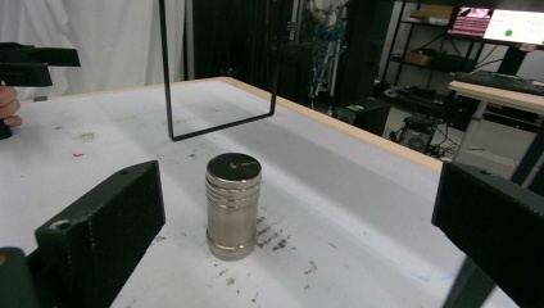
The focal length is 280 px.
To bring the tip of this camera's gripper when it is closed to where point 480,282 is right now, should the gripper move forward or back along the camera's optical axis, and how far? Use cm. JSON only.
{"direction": "forward", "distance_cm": 4.0}

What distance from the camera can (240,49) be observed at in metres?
2.102

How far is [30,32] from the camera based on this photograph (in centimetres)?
131.9

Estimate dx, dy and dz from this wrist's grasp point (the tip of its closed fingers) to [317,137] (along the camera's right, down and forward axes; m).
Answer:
(0.065, -0.031, 0.339)

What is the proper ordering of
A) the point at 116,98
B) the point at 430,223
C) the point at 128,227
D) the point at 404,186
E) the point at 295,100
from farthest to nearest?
the point at 295,100 → the point at 116,98 → the point at 404,186 → the point at 430,223 → the point at 128,227

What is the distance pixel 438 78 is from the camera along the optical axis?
2824 mm

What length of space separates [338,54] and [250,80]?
1.083 meters

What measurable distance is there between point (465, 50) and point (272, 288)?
3201mm

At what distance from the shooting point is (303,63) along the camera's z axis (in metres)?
2.115

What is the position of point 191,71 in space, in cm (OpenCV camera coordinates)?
(-57.3, -58.6, 199.1)

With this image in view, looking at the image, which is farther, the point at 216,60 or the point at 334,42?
the point at 334,42

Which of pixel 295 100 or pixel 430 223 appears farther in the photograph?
pixel 295 100

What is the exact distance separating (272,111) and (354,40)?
2033 mm

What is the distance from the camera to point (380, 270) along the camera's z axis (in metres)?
0.232

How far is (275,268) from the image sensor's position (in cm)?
22.4

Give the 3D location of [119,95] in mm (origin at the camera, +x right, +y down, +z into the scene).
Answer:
(-295, -112, 539)

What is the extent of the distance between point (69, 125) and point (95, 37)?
141.8cm

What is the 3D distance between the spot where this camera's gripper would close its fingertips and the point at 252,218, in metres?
0.113

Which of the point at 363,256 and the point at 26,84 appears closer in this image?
the point at 363,256

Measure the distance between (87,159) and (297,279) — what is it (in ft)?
0.931

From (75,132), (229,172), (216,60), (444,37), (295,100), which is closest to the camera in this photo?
(229,172)

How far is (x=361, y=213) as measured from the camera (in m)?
0.293

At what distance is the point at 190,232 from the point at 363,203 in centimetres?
18.6

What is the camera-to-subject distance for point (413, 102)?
2.750 m

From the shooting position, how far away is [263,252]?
0.778 feet

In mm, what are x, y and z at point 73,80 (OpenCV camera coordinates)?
(-1087, -400, 1517)

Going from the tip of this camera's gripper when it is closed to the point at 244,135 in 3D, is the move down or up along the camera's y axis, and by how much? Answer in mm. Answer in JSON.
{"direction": "up", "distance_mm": 34}
